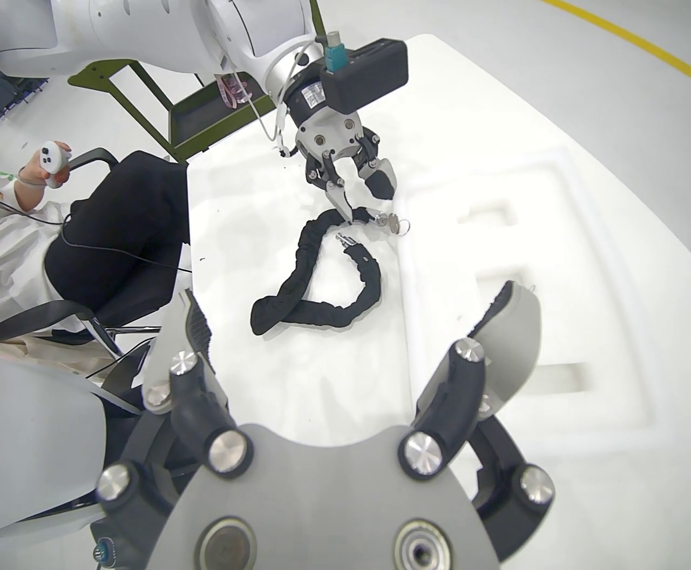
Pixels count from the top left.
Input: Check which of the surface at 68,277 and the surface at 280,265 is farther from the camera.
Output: the surface at 68,277
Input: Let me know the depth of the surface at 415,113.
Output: 42.4 cm
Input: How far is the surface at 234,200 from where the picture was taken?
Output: 48.9 cm
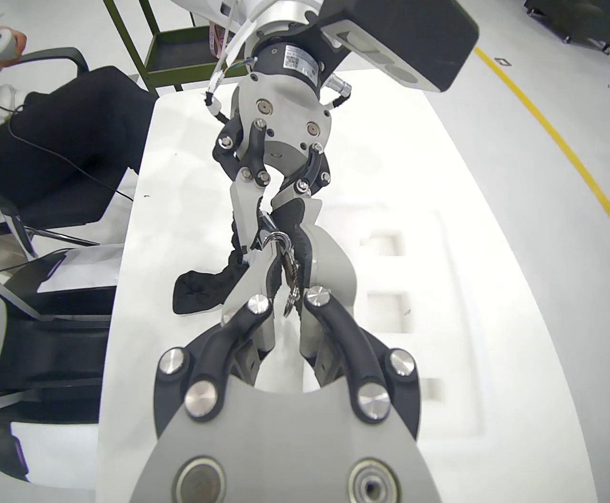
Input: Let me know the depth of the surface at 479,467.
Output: 23.1 cm
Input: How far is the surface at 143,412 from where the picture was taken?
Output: 27.3 cm
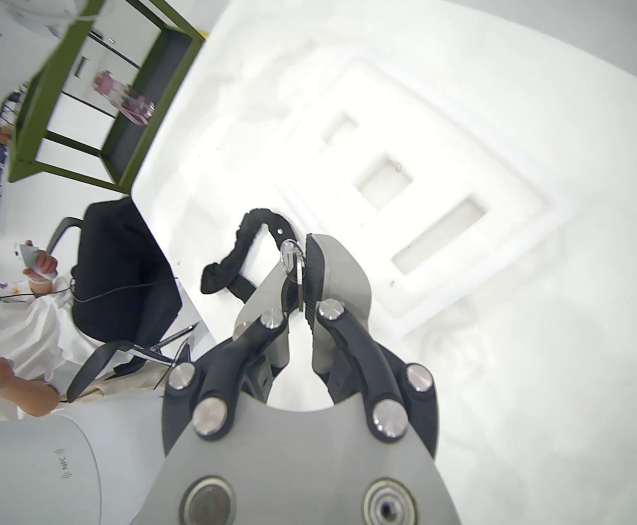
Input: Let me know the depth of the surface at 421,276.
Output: 24.1 cm
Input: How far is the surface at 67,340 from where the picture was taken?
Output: 63.6 cm
